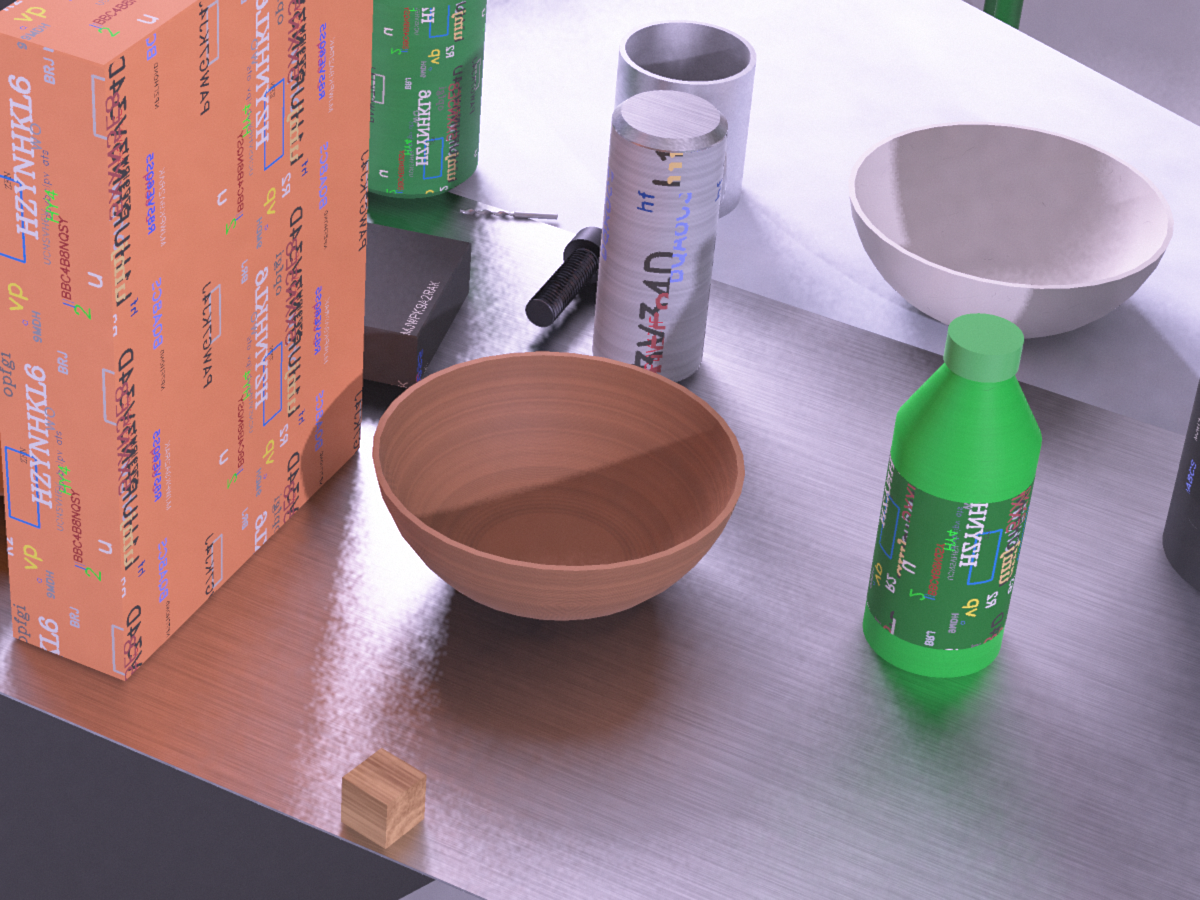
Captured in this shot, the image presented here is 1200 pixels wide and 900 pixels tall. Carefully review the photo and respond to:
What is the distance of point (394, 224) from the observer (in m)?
1.433

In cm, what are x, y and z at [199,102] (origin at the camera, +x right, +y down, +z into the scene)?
(-14.8, -12.8, 103.8)

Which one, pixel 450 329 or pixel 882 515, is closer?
pixel 882 515

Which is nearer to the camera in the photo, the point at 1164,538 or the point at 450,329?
the point at 1164,538

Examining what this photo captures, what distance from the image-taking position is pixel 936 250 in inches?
56.77

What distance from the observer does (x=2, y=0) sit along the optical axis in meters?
1.518

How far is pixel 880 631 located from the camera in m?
1.173

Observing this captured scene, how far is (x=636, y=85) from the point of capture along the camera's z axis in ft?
4.665

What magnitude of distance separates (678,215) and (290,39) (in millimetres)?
246

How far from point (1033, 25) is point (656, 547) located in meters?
2.408

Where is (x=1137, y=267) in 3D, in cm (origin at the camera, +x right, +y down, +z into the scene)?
(25.7, -8.7, 134.4)

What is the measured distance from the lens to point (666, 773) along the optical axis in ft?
3.640

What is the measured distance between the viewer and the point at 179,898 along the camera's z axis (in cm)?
199.9

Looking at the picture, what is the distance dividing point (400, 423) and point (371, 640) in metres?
0.099

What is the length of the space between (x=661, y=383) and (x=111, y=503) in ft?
0.876

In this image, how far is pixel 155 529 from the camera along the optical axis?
3.650ft

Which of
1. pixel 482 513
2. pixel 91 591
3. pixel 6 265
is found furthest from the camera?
pixel 482 513
